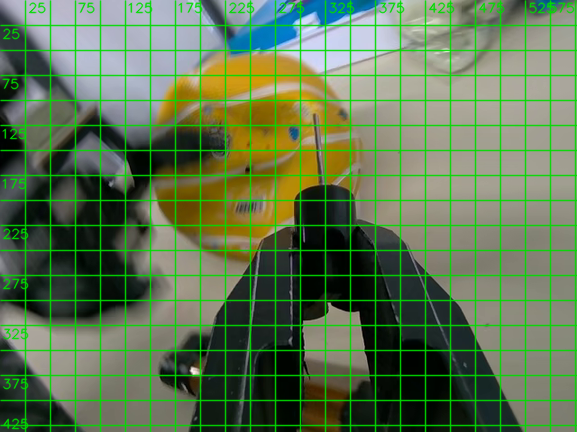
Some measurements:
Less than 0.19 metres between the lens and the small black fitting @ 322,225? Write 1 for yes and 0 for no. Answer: 1
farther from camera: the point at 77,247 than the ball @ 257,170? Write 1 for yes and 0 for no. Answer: 0
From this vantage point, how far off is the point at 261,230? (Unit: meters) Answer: About 0.26 metres from the camera.
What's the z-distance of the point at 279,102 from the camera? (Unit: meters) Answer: That's 0.24 metres.
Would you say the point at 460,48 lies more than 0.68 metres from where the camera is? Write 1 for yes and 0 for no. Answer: 0
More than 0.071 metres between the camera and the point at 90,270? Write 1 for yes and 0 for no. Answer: 1
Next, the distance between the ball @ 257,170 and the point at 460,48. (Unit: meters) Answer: Best guess: 0.25 metres.
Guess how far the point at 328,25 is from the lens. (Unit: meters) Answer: The depth is 0.47 metres.
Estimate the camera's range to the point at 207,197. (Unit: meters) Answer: Depth: 0.30 metres.
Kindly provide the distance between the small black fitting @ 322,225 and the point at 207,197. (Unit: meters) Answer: approx 0.22 metres
